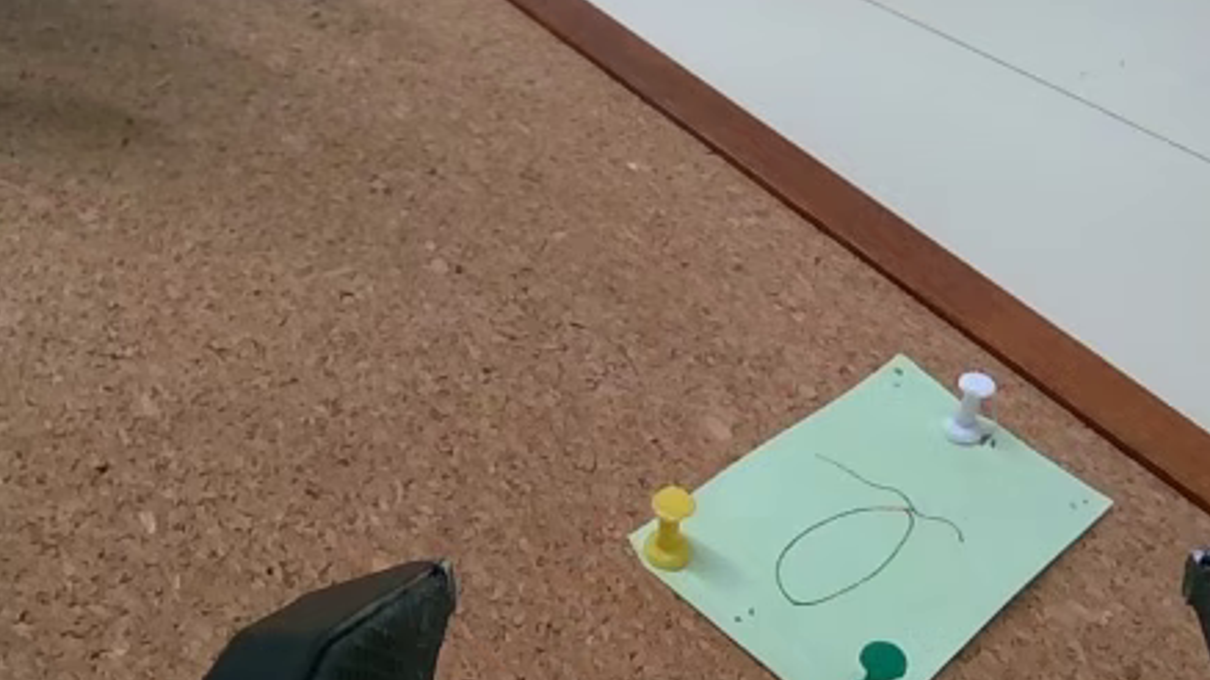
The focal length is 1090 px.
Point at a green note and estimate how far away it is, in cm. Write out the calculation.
Location: (871, 545)
Edges: (779, 435), (973, 632)
Apparent span = √((973 - 779)² + (632 - 435)²) = 276 px
True span ≈ 4.9 cm
Distance from the camera = focal length · true span / apparent span = 1090 · 4.9 / 276 = 19.4 cm
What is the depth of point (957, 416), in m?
0.20
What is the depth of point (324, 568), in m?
0.16
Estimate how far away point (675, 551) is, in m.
0.17
